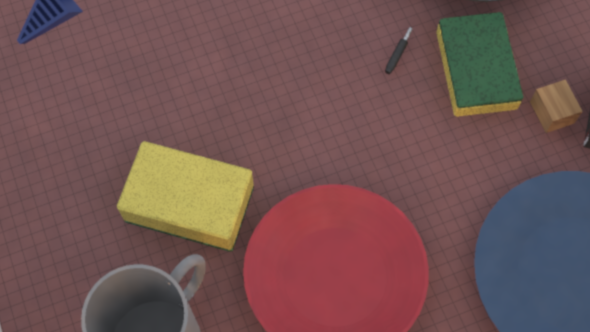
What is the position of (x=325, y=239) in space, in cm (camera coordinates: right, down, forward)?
(2.9, 7.1, 85.3)

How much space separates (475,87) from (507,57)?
49mm

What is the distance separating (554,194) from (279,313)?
0.290m

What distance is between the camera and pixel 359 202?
33.56 inches

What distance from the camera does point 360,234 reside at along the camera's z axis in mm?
854

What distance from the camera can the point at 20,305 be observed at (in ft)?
2.730

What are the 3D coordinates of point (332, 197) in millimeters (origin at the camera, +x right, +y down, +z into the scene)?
(36, 30, 854)

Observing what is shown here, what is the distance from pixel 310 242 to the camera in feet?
2.793

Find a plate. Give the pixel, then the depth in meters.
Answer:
(336, 273), 0.839 meters

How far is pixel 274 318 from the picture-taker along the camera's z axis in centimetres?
80.9

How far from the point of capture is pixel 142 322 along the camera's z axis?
82.1 centimetres

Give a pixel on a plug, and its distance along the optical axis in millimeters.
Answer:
(397, 53), 927 millimeters

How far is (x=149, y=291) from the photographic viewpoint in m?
0.797

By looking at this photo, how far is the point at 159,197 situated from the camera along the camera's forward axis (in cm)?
83.1
